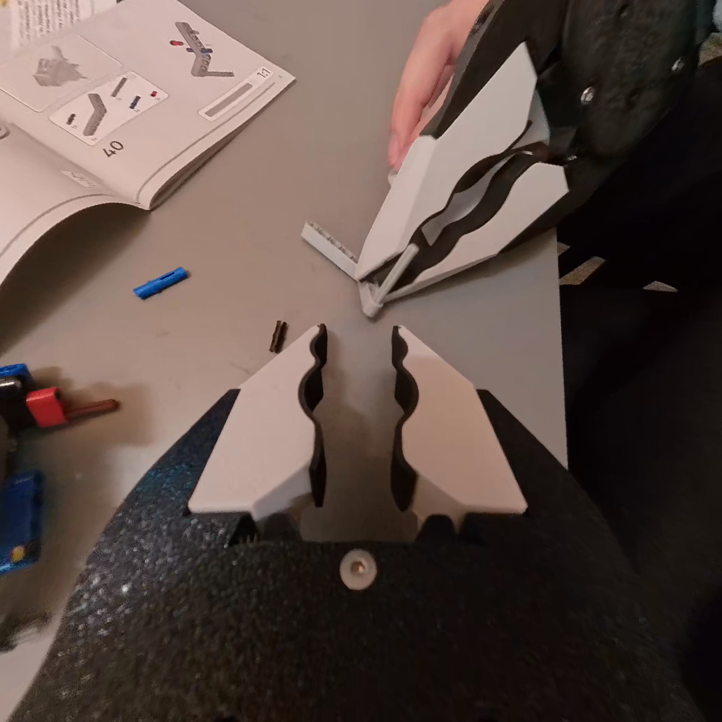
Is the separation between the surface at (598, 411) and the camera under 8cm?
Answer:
no
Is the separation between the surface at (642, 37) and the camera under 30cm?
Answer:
yes
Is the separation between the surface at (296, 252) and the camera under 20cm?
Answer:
yes
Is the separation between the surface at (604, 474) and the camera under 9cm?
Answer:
no
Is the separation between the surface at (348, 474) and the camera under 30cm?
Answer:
yes
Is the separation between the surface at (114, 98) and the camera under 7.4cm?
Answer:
no
